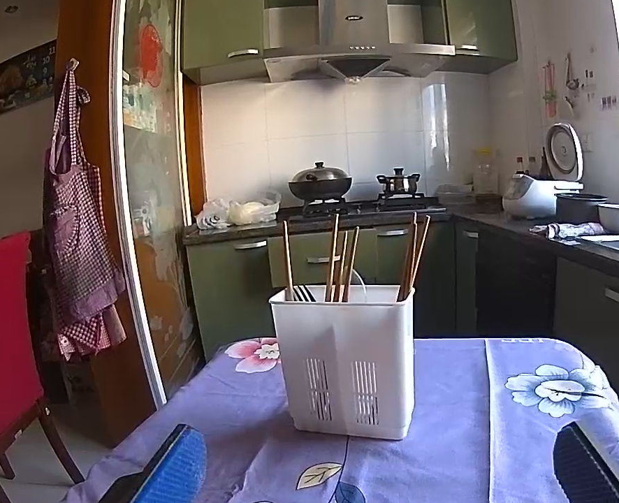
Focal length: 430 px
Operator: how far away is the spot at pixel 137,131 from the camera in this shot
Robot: 156.6 centimetres.
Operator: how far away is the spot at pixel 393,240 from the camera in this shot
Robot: 195.5 centimetres.
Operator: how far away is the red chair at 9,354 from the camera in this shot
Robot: 112.7 centimetres.
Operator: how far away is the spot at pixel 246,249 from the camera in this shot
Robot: 196.9 centimetres.
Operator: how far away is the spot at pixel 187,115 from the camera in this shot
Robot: 220.3 centimetres.
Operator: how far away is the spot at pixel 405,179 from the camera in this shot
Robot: 218.6 centimetres.
